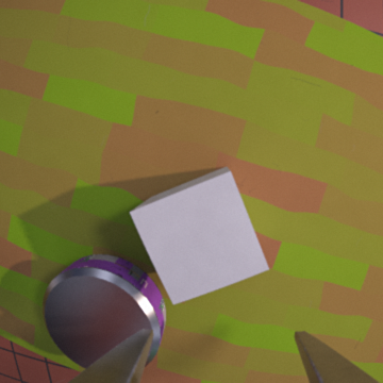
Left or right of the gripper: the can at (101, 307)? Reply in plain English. To reach the can at (101, 307), the hand has to go left.
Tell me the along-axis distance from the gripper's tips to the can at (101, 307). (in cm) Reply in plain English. Along the gripper's pointing direction, the can at (101, 307) lies ahead of the fingertips by 2 centimetres.
